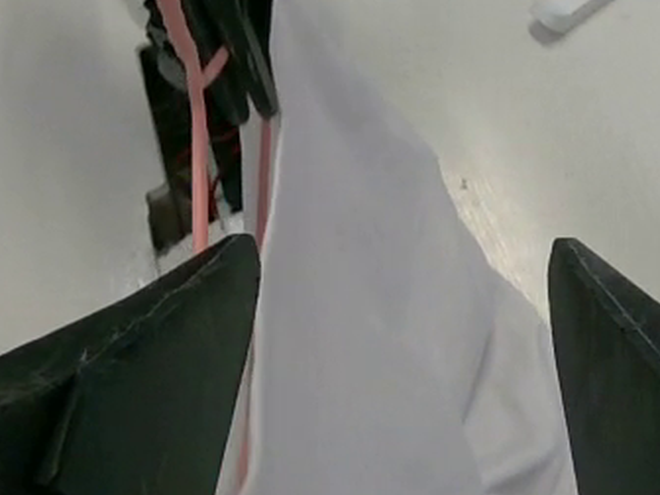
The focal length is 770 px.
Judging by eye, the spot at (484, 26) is 650 mm from the camera.
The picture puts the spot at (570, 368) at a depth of 123 mm.
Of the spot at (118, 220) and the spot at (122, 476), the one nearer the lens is the spot at (122, 476).
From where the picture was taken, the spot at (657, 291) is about 530 mm away.
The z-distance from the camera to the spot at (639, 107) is 588 mm.
